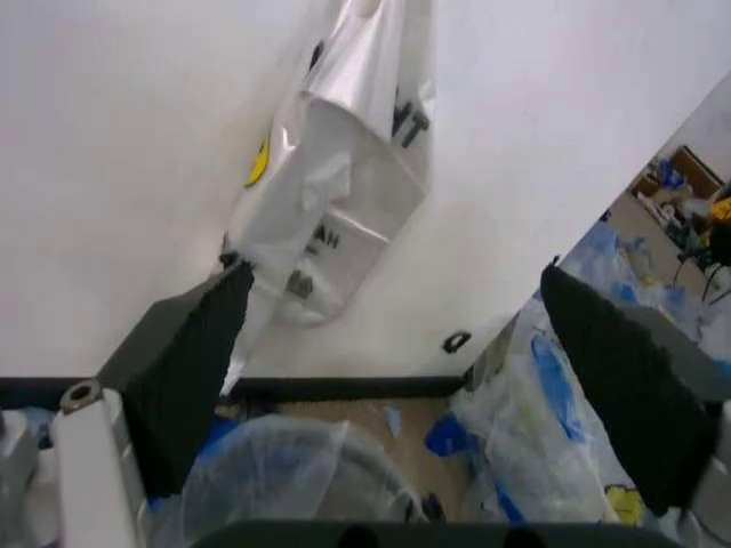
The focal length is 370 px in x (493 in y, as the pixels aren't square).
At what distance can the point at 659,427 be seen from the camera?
8.1cm

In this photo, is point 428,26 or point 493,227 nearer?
point 428,26

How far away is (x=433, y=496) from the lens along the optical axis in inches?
27.33

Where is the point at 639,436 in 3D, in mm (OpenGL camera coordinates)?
(65, -29, -86)

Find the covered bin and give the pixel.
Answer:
(286, 481)

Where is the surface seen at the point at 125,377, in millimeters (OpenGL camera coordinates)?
(-50, -16, -76)

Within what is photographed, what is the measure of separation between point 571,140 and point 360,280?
311mm

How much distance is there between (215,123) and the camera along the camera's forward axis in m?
0.328

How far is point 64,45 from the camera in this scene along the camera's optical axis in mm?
262

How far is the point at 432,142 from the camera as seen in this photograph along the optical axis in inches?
14.99

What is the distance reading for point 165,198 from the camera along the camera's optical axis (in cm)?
35.5

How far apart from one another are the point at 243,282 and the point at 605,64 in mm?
478

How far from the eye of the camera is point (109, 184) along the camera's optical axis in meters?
0.330

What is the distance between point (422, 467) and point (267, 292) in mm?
473

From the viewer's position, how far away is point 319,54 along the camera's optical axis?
289mm

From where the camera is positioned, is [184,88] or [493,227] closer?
[184,88]

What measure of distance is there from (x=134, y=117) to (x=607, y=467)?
70.9cm

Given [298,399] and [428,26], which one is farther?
[298,399]
